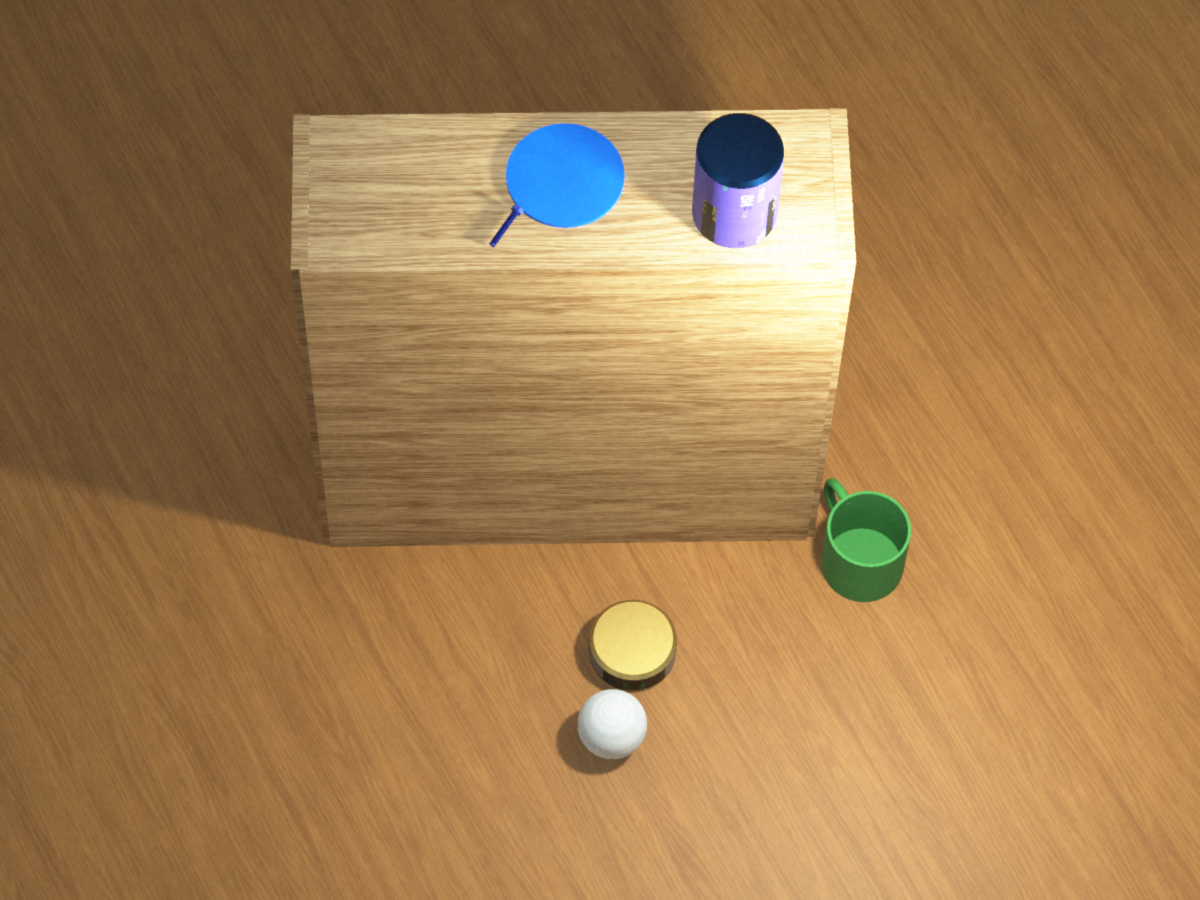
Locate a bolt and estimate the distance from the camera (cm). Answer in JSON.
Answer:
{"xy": [506, 224], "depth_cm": 327.7}

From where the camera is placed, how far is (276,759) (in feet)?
11.994

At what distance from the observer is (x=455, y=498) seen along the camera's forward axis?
3.665 m

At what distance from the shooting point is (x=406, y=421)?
3.517m

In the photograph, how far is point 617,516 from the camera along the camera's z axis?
3709 millimetres

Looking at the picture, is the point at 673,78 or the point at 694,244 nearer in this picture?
the point at 694,244

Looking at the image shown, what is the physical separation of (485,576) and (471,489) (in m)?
0.131

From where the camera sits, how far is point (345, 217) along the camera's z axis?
3.286m

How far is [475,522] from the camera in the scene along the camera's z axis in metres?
3.714

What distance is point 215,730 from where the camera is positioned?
12.034 feet

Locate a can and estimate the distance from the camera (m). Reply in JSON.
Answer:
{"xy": [632, 645], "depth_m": 3.676}

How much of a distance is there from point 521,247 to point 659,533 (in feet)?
1.807

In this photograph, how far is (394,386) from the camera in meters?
3.453

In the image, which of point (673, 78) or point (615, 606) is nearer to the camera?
point (615, 606)

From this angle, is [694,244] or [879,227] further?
[879,227]

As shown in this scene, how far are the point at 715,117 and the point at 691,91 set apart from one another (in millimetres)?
668

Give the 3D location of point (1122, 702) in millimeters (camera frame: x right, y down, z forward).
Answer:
(507, 245, 3695)

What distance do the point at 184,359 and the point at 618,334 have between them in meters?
0.645

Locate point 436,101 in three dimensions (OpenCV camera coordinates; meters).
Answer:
(-0.171, -0.365, 3.989)
